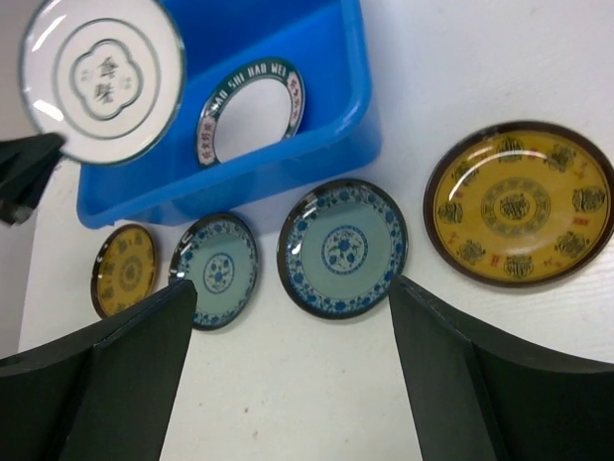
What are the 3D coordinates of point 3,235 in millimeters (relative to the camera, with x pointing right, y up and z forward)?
(-638, -10, 811)

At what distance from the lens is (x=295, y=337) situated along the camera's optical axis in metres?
0.43

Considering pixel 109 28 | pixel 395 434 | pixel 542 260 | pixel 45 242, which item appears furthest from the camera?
pixel 45 242

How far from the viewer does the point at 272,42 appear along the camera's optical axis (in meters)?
0.56

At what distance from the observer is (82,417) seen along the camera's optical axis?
73 mm

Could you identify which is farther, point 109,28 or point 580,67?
point 109,28

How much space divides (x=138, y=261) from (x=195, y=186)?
26.4cm

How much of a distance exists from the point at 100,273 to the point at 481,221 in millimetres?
560

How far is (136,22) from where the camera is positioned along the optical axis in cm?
37.8

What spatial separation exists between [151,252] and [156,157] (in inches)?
5.62

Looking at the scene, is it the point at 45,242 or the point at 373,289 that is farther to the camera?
the point at 45,242

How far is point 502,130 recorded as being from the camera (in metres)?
0.36

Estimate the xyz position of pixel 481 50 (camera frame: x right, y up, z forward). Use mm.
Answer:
(181, 187, 405)

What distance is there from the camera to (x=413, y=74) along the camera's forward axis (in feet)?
1.44

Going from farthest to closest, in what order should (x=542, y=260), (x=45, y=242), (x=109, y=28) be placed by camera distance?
1. (x=45, y=242)
2. (x=109, y=28)
3. (x=542, y=260)

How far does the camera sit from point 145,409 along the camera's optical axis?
0.330 feet

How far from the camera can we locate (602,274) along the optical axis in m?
0.31

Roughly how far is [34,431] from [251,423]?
0.41 metres

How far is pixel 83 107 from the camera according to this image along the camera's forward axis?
0.40 m

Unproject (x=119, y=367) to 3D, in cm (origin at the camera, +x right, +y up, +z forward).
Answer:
(-4.3, -3.1, 8.8)

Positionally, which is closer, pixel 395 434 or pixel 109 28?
pixel 395 434

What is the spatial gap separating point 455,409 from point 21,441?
0.08m

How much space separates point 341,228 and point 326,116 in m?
0.15
